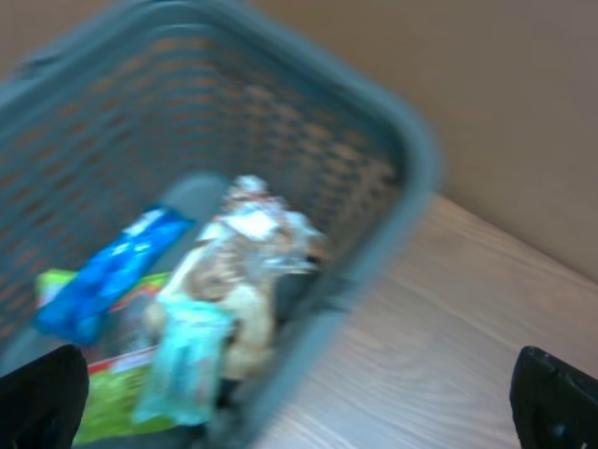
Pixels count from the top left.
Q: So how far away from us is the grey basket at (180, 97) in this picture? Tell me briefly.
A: 43.9 cm from the camera.
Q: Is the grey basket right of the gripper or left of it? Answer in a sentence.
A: I'd say left.
